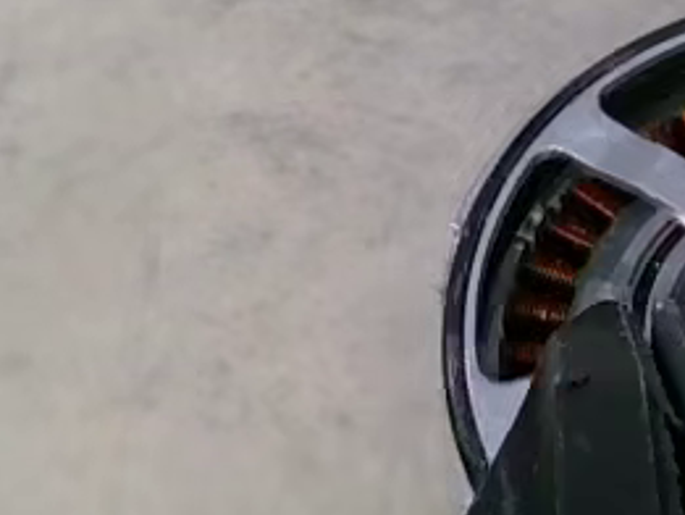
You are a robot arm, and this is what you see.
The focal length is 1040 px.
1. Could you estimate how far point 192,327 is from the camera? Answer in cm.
about 16 centimeters
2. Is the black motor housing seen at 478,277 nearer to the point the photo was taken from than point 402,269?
yes
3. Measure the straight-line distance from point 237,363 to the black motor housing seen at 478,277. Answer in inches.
about 2 inches
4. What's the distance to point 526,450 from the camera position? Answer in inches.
about 3 inches
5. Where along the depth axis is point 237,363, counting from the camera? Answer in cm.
about 15 centimeters
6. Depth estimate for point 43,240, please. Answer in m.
about 0.17 meters
